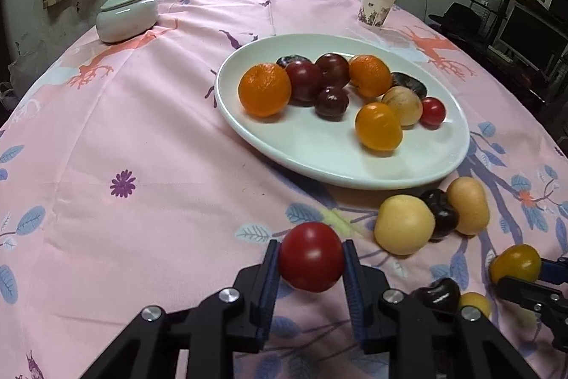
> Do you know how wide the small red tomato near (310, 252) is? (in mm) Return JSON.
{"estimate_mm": 28}
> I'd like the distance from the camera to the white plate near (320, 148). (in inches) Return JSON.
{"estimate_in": 8.4}
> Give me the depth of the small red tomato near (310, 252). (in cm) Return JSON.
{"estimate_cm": 10.5}
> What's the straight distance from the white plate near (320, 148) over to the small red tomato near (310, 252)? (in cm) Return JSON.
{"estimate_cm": 12.1}
